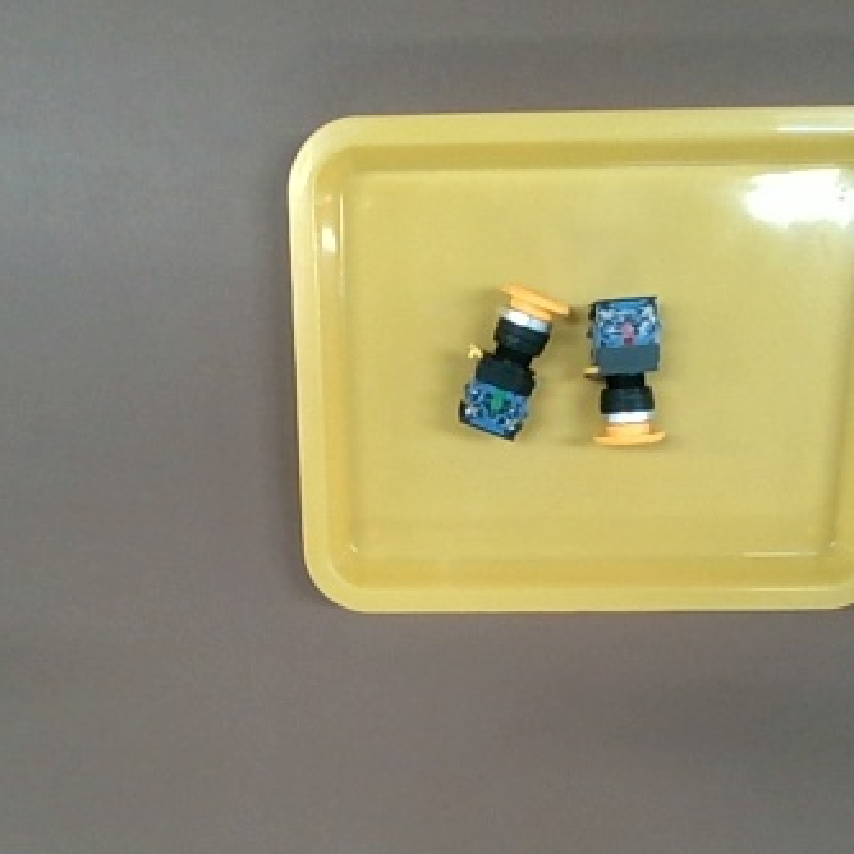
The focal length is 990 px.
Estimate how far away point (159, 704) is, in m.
0.61
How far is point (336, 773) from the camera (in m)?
0.62
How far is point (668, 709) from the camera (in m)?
0.60
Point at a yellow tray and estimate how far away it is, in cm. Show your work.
Pixel: (776, 228)
Edge pixels: (612, 114), (620, 610)
Size in pixels = sqrt((620 - 612)**2 + (610 - 114)**2) = 496 px
Real size ~ 26.5 cm
Distance from the camera = focal length * real size / size in pixels = 990 * 26.5 / 496 = 52.9 cm
